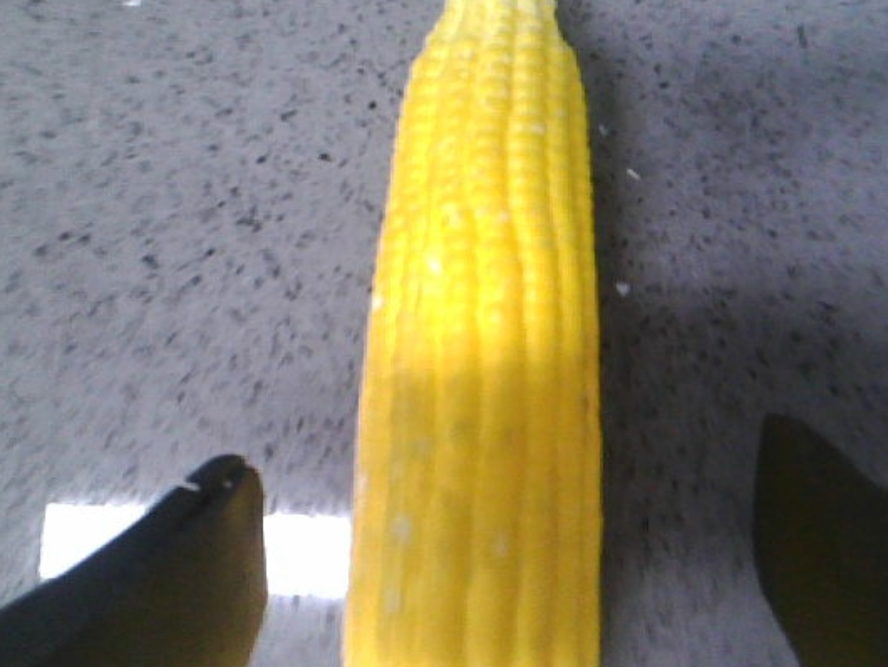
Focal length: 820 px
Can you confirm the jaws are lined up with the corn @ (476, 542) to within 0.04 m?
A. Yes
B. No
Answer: A
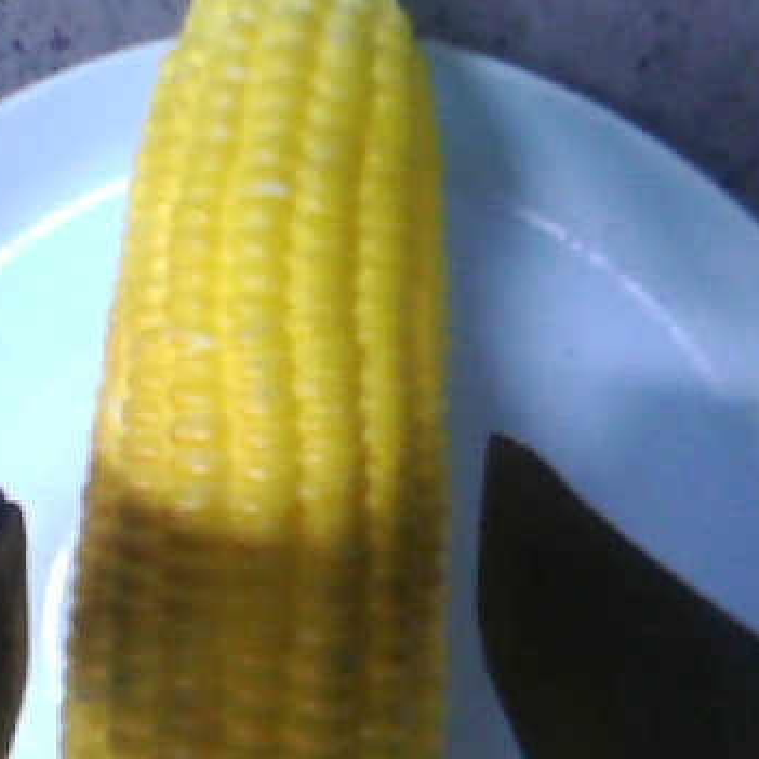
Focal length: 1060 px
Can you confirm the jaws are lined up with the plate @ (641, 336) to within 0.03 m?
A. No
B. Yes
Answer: A
